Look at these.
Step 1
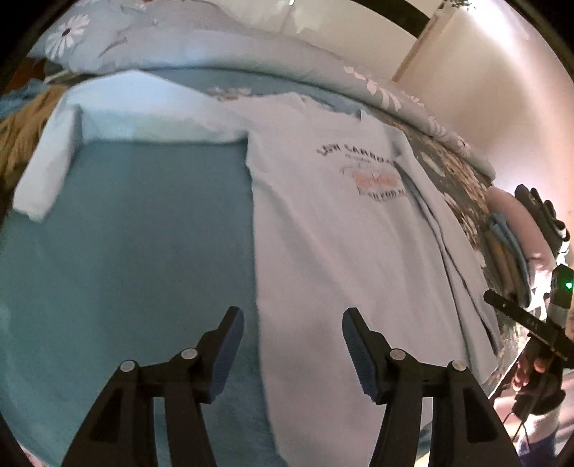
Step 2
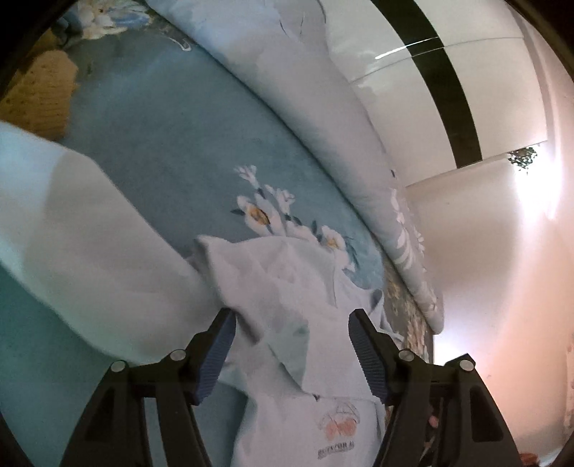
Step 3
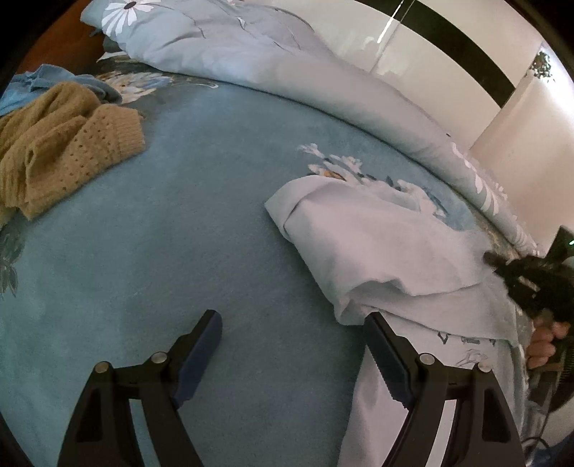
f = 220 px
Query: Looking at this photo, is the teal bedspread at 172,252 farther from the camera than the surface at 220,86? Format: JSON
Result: {"estimate": false}
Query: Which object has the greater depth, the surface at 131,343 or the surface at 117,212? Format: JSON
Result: {"estimate": "surface at 117,212"}
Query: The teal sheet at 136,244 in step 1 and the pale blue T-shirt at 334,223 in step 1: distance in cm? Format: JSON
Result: {"estimate_cm": 16.7}
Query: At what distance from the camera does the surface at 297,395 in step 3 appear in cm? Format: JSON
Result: {"estimate_cm": 9.8}
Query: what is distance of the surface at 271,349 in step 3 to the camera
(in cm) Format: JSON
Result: {"estimate_cm": 10.9}
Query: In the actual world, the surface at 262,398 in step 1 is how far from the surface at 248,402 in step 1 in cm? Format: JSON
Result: {"estimate_cm": 0.9}
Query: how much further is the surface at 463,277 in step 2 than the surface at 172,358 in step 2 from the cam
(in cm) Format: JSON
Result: {"estimate_cm": 179.1}
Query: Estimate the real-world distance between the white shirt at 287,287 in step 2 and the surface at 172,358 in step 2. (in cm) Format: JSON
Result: {"estimate_cm": 14.2}
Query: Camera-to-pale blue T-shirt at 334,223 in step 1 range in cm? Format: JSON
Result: {"estimate_cm": 19.4}
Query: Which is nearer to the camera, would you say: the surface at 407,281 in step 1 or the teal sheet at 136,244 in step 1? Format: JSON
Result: {"estimate": "teal sheet at 136,244 in step 1"}
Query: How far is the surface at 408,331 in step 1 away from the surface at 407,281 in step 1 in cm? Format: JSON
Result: {"estimate_cm": 5.0}
